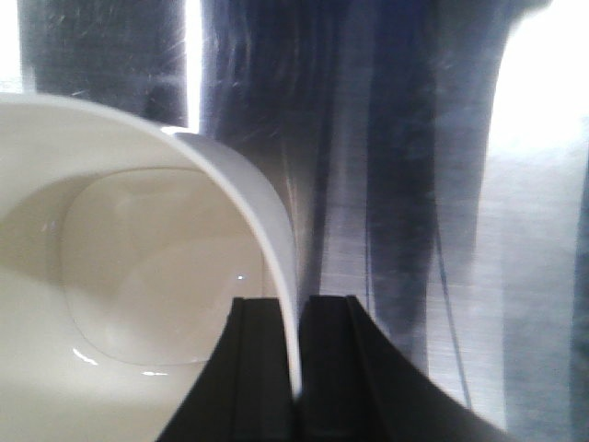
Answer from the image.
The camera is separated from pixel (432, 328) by 23.6 centimeters.
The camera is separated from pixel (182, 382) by 18.6 centimeters.
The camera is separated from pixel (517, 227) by 23.0 centimeters.
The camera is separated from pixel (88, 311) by 19.4 centimeters.
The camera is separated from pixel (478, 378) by 22.9 centimeters.
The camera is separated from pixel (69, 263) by 19.2 centimeters.
